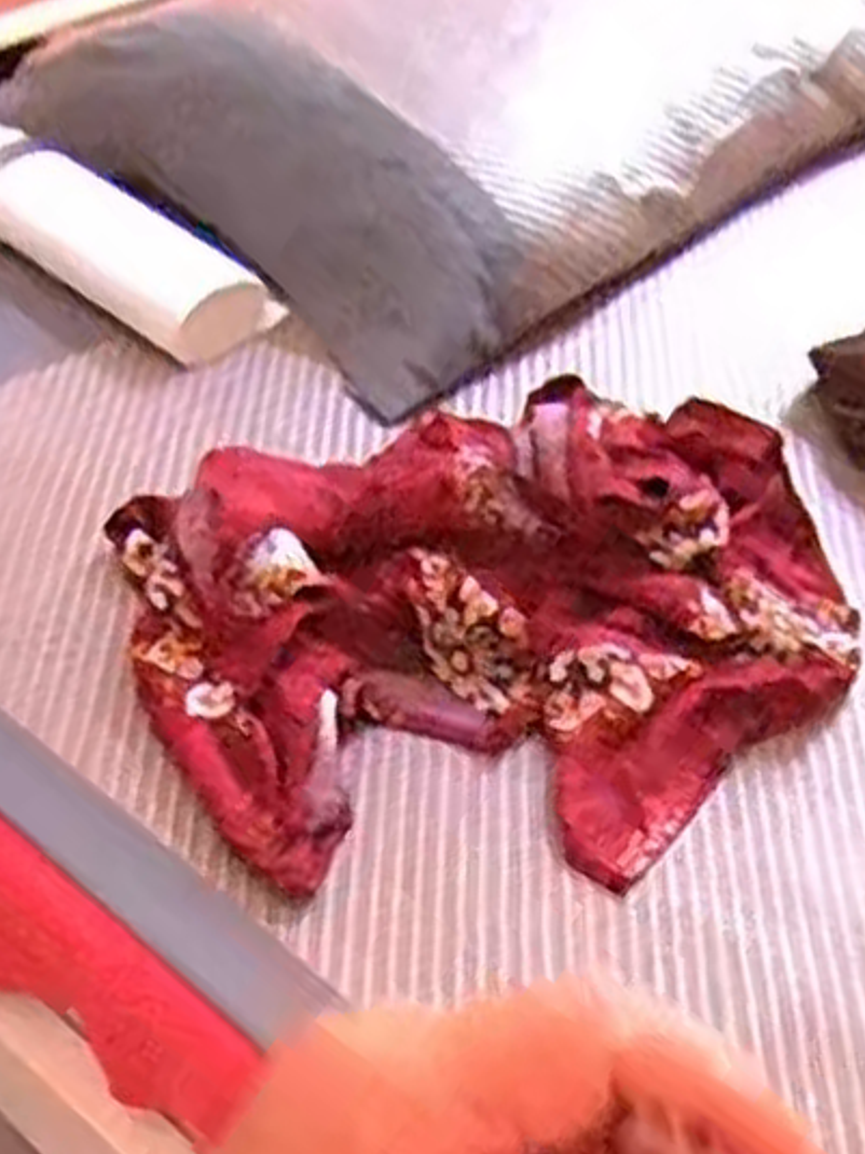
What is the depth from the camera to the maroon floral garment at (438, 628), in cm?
72.0
